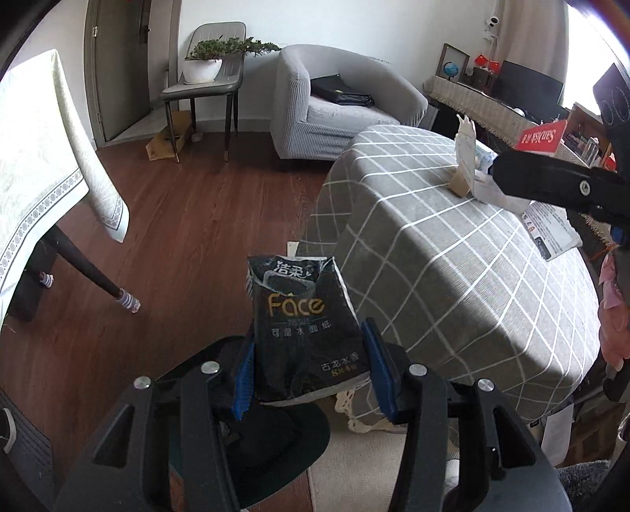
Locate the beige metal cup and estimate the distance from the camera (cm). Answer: There isn't a beige metal cup in this view.
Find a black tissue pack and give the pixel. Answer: (305,327)
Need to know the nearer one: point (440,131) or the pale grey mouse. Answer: I don't see any pale grey mouse in this image.
